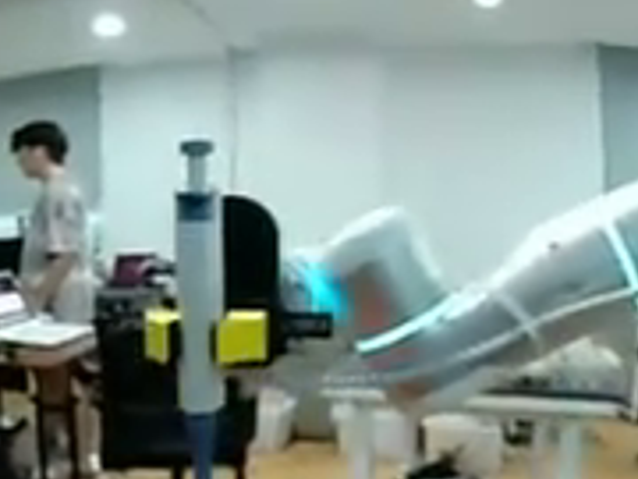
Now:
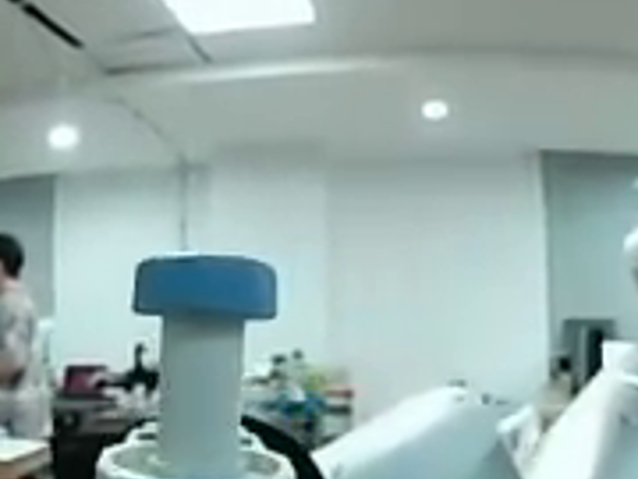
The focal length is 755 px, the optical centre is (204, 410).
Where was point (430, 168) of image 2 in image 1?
[483, 58]
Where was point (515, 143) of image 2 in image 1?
[570, 35]
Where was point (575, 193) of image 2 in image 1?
[633, 88]
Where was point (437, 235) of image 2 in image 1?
[491, 126]
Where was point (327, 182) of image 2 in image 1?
[379, 70]
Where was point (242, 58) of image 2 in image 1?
out of view
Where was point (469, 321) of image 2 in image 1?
[524, 213]
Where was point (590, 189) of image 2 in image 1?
out of view
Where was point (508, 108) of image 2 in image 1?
out of view
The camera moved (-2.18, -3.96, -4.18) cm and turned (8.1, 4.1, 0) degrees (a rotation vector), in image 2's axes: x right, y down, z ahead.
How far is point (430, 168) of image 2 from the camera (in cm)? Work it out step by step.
Match in image 1: (483, 58)
Lens distortion: too large to triangulate
Depth ≈ 499.8 cm
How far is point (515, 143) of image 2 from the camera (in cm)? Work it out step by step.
Match in image 1: (570, 35)
Lens distortion: too large to triangulate
Depth ≈ 468.0 cm
